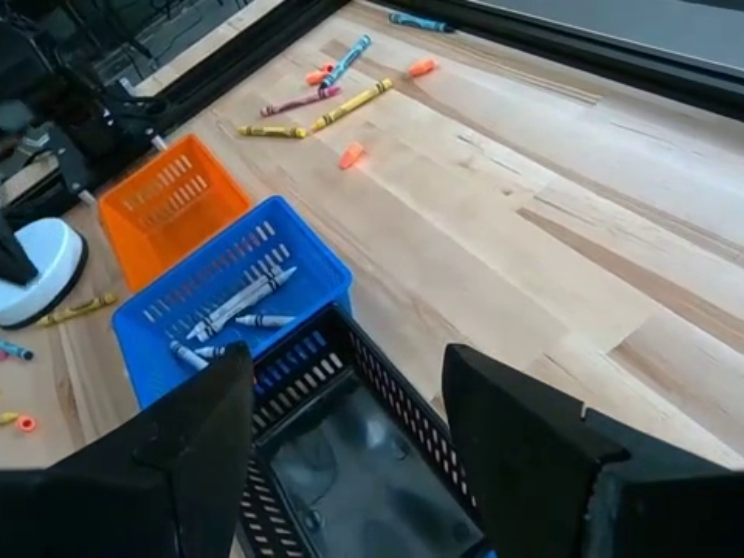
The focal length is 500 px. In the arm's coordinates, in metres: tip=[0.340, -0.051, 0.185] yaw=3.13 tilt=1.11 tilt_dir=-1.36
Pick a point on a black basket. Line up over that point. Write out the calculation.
Black basket: pixel (352, 436)
Where the gripper would land: (489, 551)
Offset right in the image: about -0.066 m
Offset up in the image: about 0.067 m
Image right, in the arm's axes = (cos(yaw), sin(yaw)) = (cos(3.13), sin(3.13)) = (-1.000, 0.012)
Image up, in the arm's axes = (-sin(yaw), cos(yaw)) = (-0.012, -1.000)
Move = offset right * image right + offset up * image up = -0.066 * (-1.000, 0.012) + 0.067 * (-0.012, -1.000) = (0.065, -0.068) m
New position = tip + move = (0.340, -0.051) + (0.065, -0.068) = (0.405, -0.119) m
Distance to move = sqrt(0.065^2 + (-0.068)^2) = 0.094 m
Lined up to begin with (within 0.02 m)? 0.094 >= 0.02, so no
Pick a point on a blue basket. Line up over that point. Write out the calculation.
Blue basket: pixel (270, 239)
Where the gripper would land: (489, 551)
Offset right in the image: about -0.111 m
Offset up in the image: about 0.218 m
Image right, in the arm's axes = (cos(yaw), sin(yaw)) = (cos(3.13), sin(3.13)) = (-1.000, 0.012)
Image up, in the arm's axes = (-sin(yaw), cos(yaw)) = (-0.012, -1.000)
Move = offset right * image right + offset up * image up = -0.111 * (-1.000, 0.012) + 0.218 * (-0.012, -1.000) = (0.108, -0.219) m
New position = tip + move = (0.340, -0.051) + (0.108, -0.219) = (0.448, -0.270) m
Distance to move = sqrt(0.108^2 + (-0.219)^2) = 0.244 m
Lined up to begin with (within 0.02 m)? 0.244 >= 0.02, so no
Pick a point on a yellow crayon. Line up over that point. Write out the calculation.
Yellow crayon: pixel (383, 86)
Where the gripper would land: (489, 551)
Offset right in the image: about -0.007 m
Offset up in the image: about 0.408 m
Image right, in the arm's axes = (cos(yaw), sin(yaw)) = (cos(3.13), sin(3.13)) = (-1.000, 0.012)
Image up, in the arm's axes = (-sin(yaw), cos(yaw)) = (-0.012, -1.000)
Move = offset right * image right + offset up * image up = -0.007 * (-1.000, 0.012) + 0.408 * (-0.012, -1.000) = (0.002, -0.408) m
New position = tip + move = (0.340, -0.051) + (0.002, -0.408) = (0.342, -0.459) m
Distance to move = sqrt(0.002^2 + (-0.408)^2) = 0.408 m
Lined up to begin with (within 0.02 m)? 0.408 >= 0.02, so no
